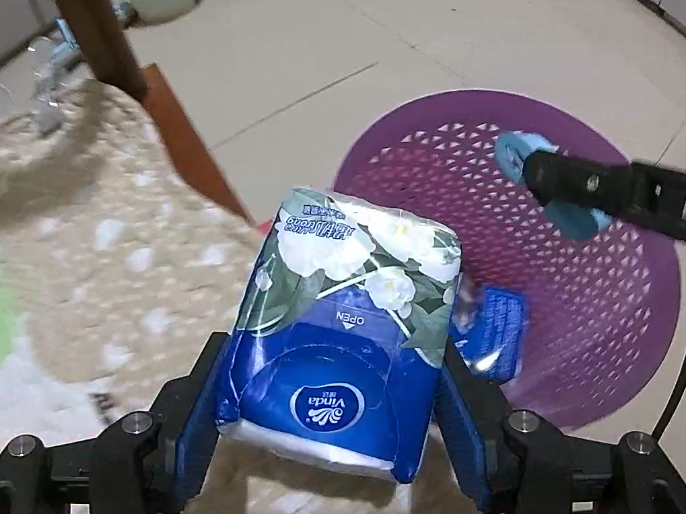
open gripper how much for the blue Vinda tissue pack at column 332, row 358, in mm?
54 mm.
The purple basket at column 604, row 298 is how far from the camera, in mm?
253 mm.
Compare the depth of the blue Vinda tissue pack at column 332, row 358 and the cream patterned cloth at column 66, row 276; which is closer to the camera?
The blue Vinda tissue pack.
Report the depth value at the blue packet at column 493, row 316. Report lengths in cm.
35.8 cm.
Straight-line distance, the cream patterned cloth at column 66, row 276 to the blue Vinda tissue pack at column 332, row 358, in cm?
15.7 cm.
